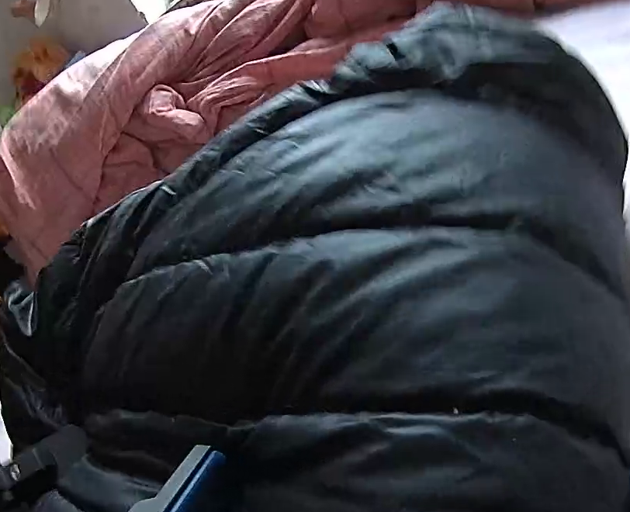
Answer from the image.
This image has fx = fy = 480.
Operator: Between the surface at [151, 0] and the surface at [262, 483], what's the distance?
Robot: 1720 millimeters
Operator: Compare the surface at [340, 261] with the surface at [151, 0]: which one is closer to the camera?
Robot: The surface at [340, 261]
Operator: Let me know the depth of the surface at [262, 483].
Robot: 102 millimeters
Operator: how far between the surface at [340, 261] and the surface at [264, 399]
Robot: 37 millimeters
